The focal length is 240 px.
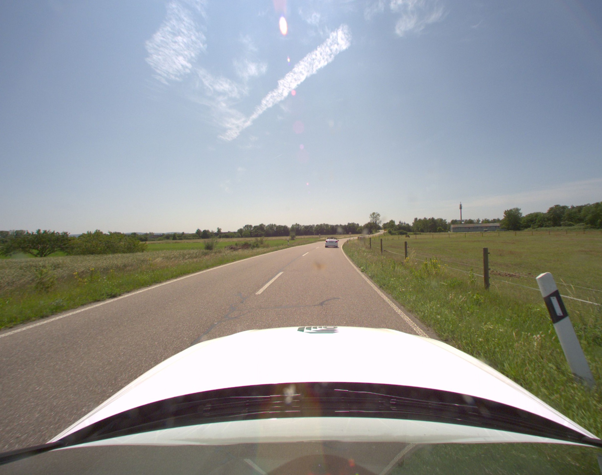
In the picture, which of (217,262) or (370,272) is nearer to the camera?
(370,272)

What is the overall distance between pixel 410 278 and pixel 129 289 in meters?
7.97

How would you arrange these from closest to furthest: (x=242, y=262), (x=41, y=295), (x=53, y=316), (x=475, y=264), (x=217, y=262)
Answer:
(x=53, y=316)
(x=41, y=295)
(x=217, y=262)
(x=242, y=262)
(x=475, y=264)

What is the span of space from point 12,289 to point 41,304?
3.33 meters

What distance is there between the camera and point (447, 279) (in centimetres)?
718

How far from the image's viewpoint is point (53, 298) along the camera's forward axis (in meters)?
6.02

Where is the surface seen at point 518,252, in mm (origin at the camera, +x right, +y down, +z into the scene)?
(22050, 1478, 23573)

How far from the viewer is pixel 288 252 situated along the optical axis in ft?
73.5

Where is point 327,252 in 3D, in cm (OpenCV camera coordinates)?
(244, 135, 2202)

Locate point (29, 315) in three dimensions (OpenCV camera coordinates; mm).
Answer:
(-4957, 1415, 4802)

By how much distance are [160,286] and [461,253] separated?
26.0 m

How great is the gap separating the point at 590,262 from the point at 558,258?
9.61 ft

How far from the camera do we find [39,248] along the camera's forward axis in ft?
107

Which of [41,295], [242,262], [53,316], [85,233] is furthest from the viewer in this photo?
[85,233]

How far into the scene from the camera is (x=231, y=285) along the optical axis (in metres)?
7.55

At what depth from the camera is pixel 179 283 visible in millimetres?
7945

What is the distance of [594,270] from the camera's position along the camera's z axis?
12747 millimetres

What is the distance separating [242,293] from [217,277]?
9.66 feet

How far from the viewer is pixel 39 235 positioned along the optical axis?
32.9 m

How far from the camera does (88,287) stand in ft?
22.5

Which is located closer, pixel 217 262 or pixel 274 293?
pixel 274 293

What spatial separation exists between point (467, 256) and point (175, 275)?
73.2ft

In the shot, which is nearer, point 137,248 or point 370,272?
point 370,272
